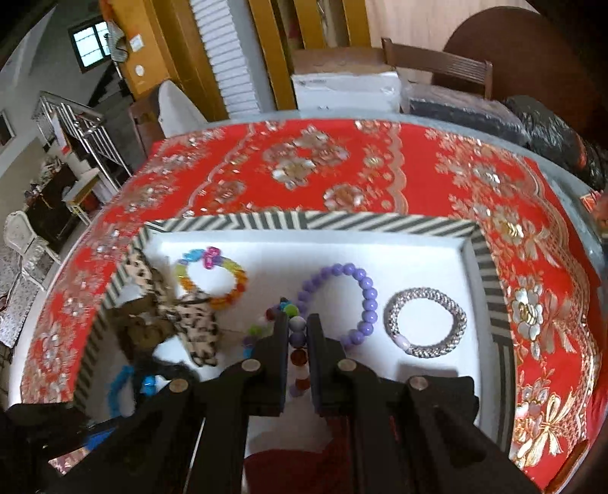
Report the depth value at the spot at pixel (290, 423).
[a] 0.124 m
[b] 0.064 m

[a]

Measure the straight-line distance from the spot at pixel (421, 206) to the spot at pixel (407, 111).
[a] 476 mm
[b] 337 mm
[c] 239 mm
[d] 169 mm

[b]

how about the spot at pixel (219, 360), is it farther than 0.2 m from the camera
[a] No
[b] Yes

[a]

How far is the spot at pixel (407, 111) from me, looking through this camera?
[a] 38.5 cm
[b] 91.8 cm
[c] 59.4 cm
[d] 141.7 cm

[a]

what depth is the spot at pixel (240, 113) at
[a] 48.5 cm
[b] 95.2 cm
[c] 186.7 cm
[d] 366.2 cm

[b]

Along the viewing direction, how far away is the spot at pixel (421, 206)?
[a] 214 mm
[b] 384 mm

[a]

